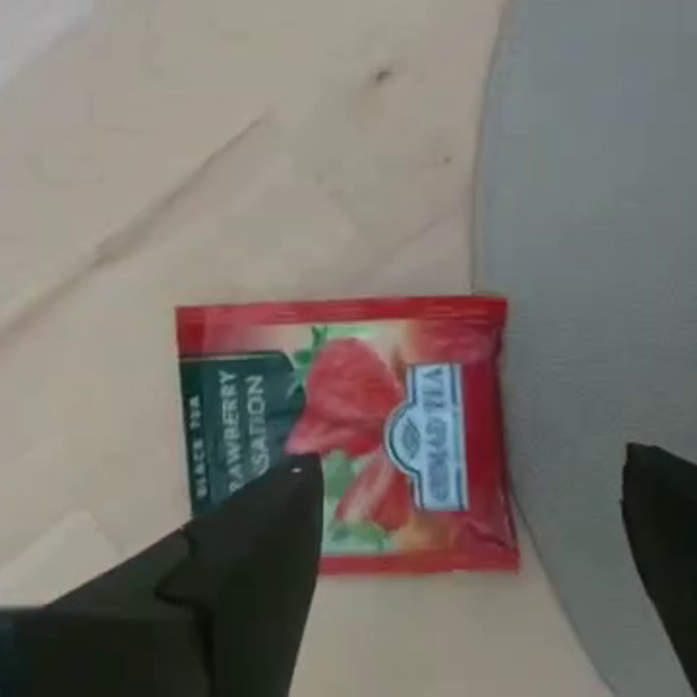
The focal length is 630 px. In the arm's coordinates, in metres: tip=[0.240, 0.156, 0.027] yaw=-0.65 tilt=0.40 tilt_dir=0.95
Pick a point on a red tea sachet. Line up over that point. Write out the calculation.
Red tea sachet: pixel (345, 432)
Where the gripper would land: (458, 449)
Offset right in the picture ≈ -0.024 m
Offset up in the picture ≈ 0.004 m
Picture right, in the arm's axes = (cos(yaw), sin(yaw)) = (cos(-0.65), sin(-0.65)) = (0.796, -0.605)
Picture up, in the arm's axes = (-sin(yaw), cos(yaw)) = (0.605, 0.796)
Move = offset right × picture right + offset up × picture up = -0.024 × (0.796, -0.605) + 0.004 × (0.605, 0.796) = (-0.017, 0.018) m
Goal = tip + move = (0.240, 0.156) + (-0.017, 0.018) = (0.223, 0.174) m
Length of the move = √((-0.017)² + 0.018²) = 0.025 m
Lined up already (within 0.02 m)? 0.025 ≥ 0.02, so no
